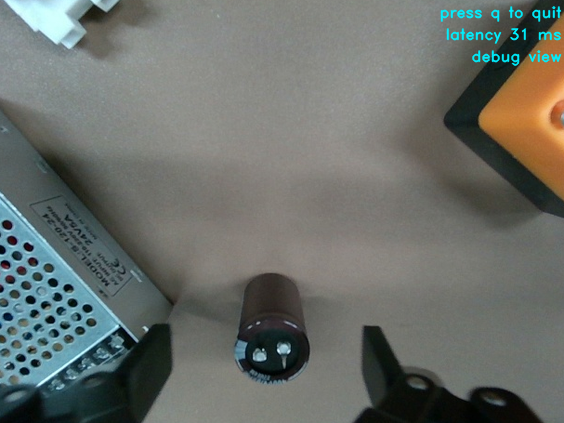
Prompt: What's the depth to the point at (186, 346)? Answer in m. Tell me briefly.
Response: I'd estimate 0.190 m.

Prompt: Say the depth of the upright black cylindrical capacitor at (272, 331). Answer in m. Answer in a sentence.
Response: The upright black cylindrical capacitor at (272, 331) sits about 0.139 m away.

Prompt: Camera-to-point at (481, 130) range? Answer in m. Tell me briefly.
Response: Looks like 0.142 m.

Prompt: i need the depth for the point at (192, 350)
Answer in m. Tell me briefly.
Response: Around 0.191 m.

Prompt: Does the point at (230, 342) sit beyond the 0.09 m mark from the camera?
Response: Yes.

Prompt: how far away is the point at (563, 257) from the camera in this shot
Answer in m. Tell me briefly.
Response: Looks like 0.185 m.

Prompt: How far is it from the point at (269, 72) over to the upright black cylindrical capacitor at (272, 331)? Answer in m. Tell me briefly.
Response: 0.111 m or so.

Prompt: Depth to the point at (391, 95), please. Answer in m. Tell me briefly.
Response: Close to 0.165 m.

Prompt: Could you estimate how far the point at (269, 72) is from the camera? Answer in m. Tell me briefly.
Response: The camera is 0.161 m from the point at (269, 72).

